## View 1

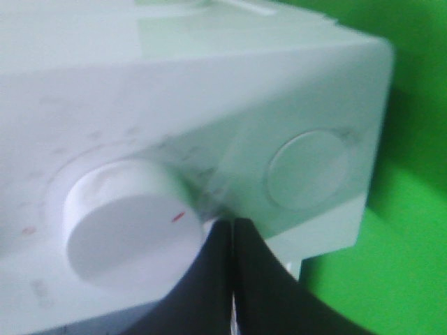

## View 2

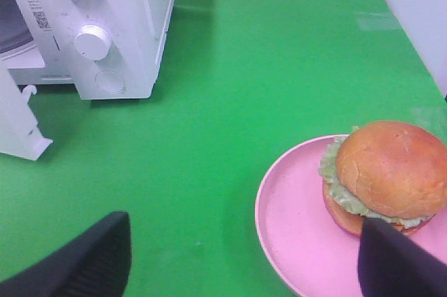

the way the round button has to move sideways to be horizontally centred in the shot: right.
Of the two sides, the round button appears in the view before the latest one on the right.
